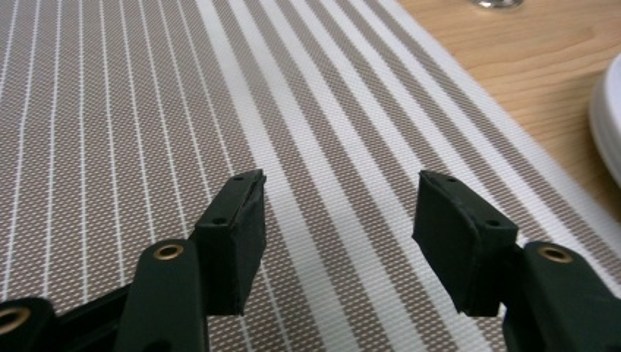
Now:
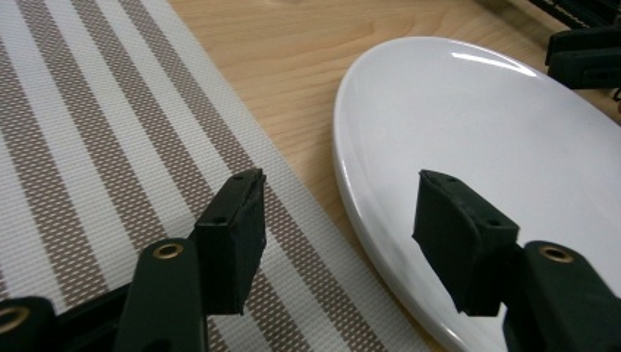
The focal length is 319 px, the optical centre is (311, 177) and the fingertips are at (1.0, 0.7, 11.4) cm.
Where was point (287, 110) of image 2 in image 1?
[530, 105]
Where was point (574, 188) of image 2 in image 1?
out of view
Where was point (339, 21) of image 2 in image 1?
[556, 27]
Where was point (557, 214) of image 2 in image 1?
out of view
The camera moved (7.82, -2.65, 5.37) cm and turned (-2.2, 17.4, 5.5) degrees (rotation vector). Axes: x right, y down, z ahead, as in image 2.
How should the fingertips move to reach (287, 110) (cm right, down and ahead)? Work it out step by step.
Match in image 1: (530, 105)
Lens distortion: small
Corrected for the turn = (530, 105) rotated by (2.2, -17.4, -5.5) degrees = (403, 89)
Disparity in x = 403 - 287 = 116 px
Pixels from centre = 403 - 311 = 92 px
Depth = (focal length × move right - pixels from centre × move ahead) / disparity = (319 × 7.82 - 92 × 5.37) / 116 = (2494.58 - 494.04) / 116 = 2000.54 / 116 = 17.2 cm
Right of the camera = (x - centre x) × depth / focal length = (287 - 311) × 17.2 / 319 = -1.3 cm
Down from the camera = (y - centre y) × depth / focal length = (110 - 177) × 17.2 / 319 = -3.6 cm
From the fingertips = (right, down, depth) - fingertips = (-1.3, -3.6, 17.2) - (1.0, 0.7, 11.4) = (-2.3, -4.3, 5.8) cm
Between the fingers? no
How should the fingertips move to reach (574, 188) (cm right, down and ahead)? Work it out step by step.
Match in image 1: out of view, so can't triangulate
Depth by eye ≈ 18.8 cm
Right of the camera ≈ 15.7 cm
Down from the camera ≈ 0.7 cm
From the fingertips = (right, down, depth) - fingertips = (15.7, 0.7, 18.8) - (1.0, 0.7, 11.4) = (14.7, 0.0, 7.4) cm
Between the fingers? no
